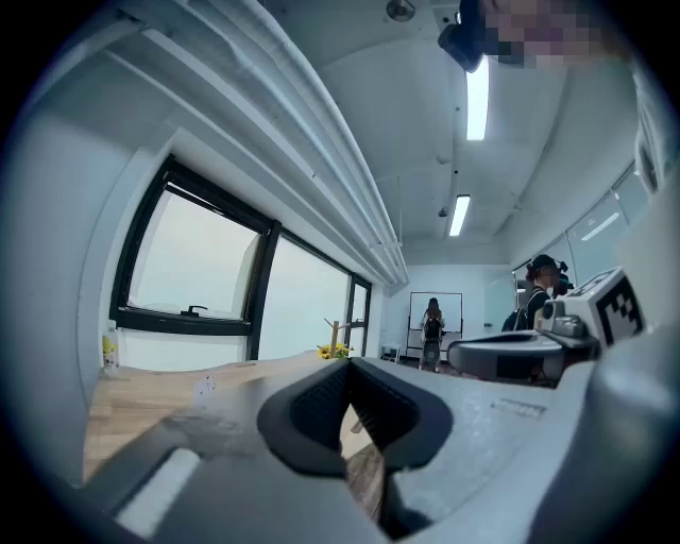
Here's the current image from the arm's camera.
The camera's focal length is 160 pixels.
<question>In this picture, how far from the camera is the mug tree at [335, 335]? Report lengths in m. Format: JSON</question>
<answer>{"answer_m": 0.59}</answer>
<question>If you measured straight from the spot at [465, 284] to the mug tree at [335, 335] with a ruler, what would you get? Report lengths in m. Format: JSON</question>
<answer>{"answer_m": 3.94}</answer>
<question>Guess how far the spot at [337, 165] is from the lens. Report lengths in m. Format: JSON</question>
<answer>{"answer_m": 0.98}</answer>
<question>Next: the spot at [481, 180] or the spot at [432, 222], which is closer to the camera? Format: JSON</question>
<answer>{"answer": "spot at [481, 180]"}</answer>
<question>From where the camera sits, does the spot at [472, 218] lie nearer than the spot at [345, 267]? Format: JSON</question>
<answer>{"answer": false}</answer>
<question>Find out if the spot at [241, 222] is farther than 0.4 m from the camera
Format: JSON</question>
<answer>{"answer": true}</answer>
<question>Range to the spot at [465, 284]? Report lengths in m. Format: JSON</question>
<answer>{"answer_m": 3.27}</answer>
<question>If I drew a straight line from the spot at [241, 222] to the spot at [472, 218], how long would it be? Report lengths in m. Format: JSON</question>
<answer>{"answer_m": 4.17}</answer>
